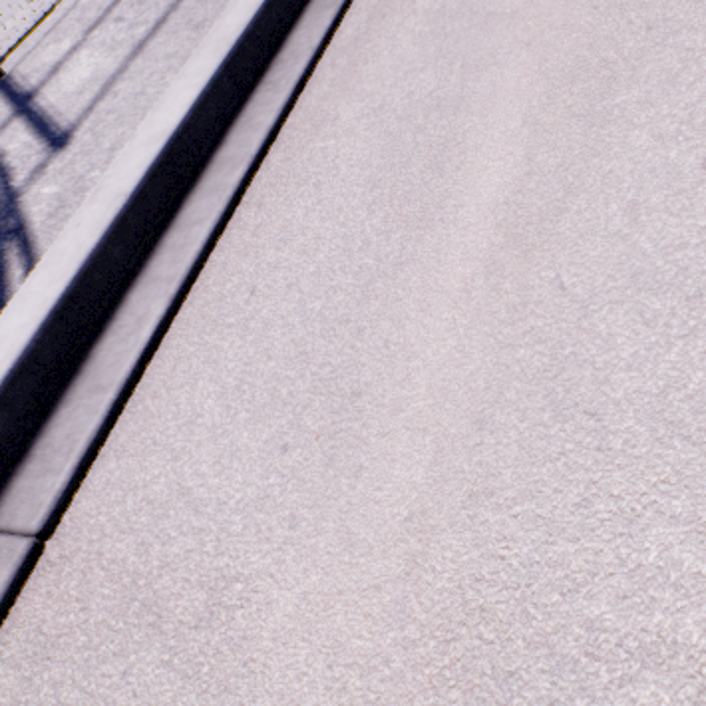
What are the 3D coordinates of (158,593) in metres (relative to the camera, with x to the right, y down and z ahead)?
(-0.63, 0.81, 2.18)

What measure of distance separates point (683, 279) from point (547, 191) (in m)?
0.75

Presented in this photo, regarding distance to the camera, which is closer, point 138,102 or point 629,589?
point 629,589

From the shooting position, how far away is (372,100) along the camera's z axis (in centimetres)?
361

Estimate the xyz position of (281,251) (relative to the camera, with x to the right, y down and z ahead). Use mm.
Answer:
(-305, -458, 3104)

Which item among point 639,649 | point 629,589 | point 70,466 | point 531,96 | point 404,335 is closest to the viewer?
point 639,649

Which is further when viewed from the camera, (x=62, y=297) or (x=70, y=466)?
(x=62, y=297)

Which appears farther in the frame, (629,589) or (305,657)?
(305,657)

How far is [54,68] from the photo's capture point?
6281 mm

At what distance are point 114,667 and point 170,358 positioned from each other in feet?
4.30

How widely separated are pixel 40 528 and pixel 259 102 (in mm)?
2664

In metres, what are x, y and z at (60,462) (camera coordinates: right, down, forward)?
(-1.14, 0.45, 2.74)

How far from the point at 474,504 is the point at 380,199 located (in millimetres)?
1653

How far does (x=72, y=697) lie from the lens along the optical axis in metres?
2.09

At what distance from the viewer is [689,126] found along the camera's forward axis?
2.38 metres

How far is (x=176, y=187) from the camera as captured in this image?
374 cm

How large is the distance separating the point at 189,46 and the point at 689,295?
202 inches

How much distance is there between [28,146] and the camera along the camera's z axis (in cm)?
552

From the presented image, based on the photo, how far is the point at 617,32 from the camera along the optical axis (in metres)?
2.98

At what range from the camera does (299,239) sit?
310cm

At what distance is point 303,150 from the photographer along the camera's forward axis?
361cm

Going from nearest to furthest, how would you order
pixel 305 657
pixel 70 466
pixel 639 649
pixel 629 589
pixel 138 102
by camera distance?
pixel 639 649 < pixel 629 589 < pixel 305 657 < pixel 70 466 < pixel 138 102

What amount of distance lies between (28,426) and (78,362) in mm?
347
